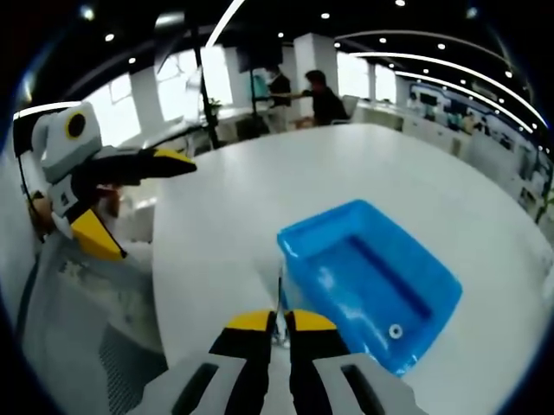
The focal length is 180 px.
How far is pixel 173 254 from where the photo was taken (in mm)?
237

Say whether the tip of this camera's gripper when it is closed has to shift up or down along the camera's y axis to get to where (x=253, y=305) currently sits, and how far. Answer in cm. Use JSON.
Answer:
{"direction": "down", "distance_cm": 2.7}

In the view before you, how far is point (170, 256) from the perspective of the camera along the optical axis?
0.23 meters

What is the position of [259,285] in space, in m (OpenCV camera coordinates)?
(-0.023, 0.073, 0.194)

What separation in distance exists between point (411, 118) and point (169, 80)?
4.12m

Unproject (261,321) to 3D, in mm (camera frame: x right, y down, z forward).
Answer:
(-9, 52, 83)

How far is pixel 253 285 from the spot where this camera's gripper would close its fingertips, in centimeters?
7.8

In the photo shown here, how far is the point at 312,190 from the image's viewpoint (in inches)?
13.31

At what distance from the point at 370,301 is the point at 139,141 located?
416.7cm

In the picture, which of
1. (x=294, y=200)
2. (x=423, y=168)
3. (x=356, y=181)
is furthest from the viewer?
(x=423, y=168)

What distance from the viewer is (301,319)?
0.282 feet

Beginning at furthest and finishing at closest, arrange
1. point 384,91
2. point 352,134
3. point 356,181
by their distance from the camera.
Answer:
1. point 384,91
2. point 352,134
3. point 356,181

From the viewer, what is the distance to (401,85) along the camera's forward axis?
3.35 meters

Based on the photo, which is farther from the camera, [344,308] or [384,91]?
[384,91]

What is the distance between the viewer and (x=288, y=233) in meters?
0.18

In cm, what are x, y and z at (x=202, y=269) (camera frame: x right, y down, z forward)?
(-9.9, 6.3, 21.5)

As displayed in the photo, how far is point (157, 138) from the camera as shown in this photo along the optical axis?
1.888ft

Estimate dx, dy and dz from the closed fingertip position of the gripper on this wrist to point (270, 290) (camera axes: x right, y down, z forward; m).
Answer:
(-0.014, 0.014, 0.063)

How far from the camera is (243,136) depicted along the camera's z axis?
7.396 ft

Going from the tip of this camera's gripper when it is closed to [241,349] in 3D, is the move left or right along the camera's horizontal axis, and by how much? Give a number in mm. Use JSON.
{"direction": "left", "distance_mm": 19}

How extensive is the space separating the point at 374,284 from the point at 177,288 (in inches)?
9.18

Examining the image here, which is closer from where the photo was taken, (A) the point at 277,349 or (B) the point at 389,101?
(A) the point at 277,349

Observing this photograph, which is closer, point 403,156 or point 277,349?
point 277,349

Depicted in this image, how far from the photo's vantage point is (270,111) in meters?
1.85

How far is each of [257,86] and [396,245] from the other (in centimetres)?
189.1

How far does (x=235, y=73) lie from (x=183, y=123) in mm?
3220

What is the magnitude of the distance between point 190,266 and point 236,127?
8.164 ft
